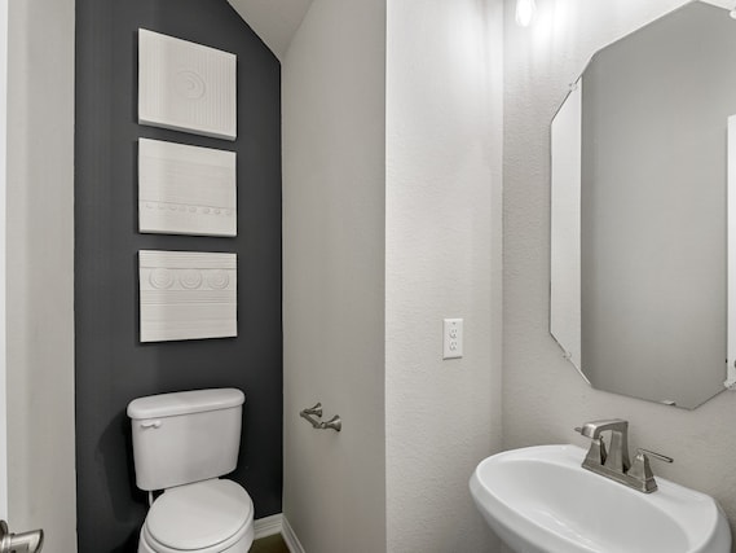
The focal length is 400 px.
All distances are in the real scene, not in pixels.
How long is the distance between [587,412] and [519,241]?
55 cm

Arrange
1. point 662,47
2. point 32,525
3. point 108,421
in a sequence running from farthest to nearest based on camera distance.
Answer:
1. point 108,421
2. point 32,525
3. point 662,47

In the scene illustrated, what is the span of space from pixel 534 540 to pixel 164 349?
165 cm

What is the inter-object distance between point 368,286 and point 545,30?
0.96m

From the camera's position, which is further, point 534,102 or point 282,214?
point 282,214

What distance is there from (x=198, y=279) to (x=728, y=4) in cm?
196

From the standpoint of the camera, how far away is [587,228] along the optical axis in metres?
1.12

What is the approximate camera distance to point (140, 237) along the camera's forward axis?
181 cm

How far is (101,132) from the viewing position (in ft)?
5.70

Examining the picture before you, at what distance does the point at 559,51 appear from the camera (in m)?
1.18

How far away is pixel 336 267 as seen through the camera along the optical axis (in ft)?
4.79

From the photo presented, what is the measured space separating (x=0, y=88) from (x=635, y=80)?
4.22 feet

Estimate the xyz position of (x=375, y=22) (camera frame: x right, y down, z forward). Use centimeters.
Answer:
(3, -75, 119)

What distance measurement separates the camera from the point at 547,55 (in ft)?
3.99

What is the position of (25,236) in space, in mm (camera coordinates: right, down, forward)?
(-961, -113, 1172)

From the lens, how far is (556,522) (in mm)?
1006

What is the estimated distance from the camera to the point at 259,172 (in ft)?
6.71

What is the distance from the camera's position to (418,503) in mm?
1185

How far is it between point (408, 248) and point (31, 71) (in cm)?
122

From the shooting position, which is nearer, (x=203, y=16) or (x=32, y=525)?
(x=32, y=525)

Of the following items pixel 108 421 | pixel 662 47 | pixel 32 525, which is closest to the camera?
pixel 662 47

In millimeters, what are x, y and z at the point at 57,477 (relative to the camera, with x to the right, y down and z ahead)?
(-1065, 690, 1431)

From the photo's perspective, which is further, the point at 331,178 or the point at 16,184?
the point at 331,178
